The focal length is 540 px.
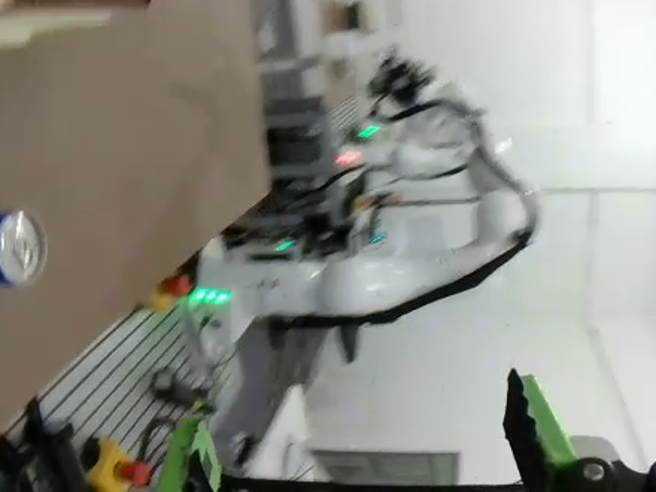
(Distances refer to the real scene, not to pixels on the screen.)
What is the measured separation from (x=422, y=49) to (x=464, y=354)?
2546mm

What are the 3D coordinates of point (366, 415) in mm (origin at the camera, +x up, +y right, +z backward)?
(-1265, 284, -3902)

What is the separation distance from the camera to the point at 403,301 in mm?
1029

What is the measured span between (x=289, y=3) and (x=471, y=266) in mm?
3977

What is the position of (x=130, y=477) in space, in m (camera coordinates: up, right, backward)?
(-0.353, -0.305, -0.739)

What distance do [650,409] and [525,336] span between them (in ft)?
4.505

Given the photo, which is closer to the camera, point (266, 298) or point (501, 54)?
point (266, 298)

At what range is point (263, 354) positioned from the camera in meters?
3.714

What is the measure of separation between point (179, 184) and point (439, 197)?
334.3 centimetres

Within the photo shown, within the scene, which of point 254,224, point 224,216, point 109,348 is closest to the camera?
point 109,348

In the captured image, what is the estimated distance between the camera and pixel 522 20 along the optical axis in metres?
3.868

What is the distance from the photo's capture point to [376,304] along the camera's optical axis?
3.372 feet

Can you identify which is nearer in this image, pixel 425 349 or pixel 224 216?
pixel 224 216

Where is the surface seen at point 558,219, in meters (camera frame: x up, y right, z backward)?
(0.240, 1.991, -4.390)

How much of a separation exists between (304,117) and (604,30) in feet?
8.799

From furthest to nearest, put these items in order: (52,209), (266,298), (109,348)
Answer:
(266,298) > (109,348) > (52,209)

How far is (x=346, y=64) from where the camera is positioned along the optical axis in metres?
2.900

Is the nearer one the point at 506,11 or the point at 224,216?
the point at 224,216

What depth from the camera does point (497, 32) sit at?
396.6 cm

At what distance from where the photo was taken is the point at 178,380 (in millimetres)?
999

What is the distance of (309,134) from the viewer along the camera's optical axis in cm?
298.1

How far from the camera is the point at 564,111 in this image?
4.043 metres

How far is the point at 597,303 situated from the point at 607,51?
2.254 metres
